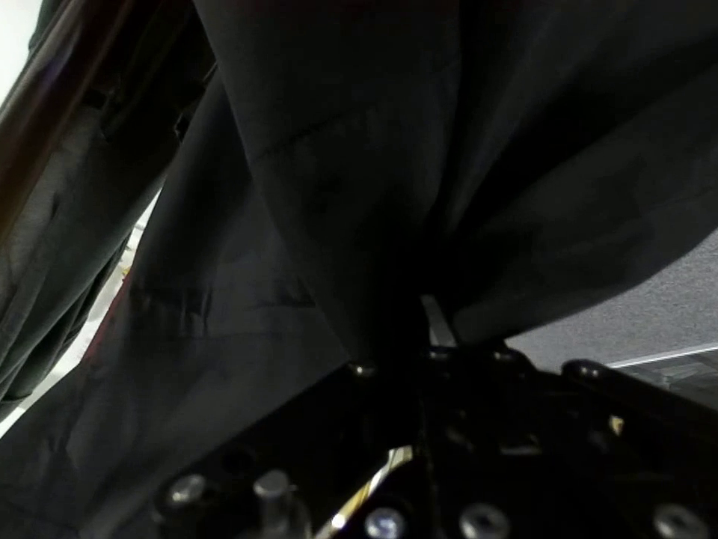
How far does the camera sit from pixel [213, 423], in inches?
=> approx. 9.2 in
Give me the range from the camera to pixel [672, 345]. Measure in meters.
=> approx. 3.348 m
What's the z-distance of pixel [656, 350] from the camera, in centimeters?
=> approx. 351.5 cm
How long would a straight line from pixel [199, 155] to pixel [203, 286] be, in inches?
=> approx. 2.8 in
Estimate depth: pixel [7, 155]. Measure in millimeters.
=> approx. 339 mm
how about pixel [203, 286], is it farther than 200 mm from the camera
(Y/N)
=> Y
